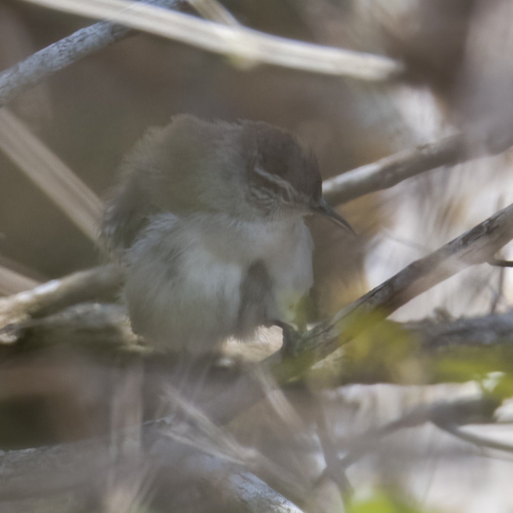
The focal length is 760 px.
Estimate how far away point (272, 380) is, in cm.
20.4
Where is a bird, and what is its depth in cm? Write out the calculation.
Location: (213, 231)
Edges: (171, 349), (253, 122)
Size in pixels = sqrt((253 - 171)^2 + (349 - 122)^2) = 241 px
Actual size ≈ 6.8 cm
Distance from the camera = focal length * actual size / size in pixels = 760 * 6.8 / 241 = 21.4 cm
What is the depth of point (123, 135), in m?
0.259
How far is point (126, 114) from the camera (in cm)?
25.6
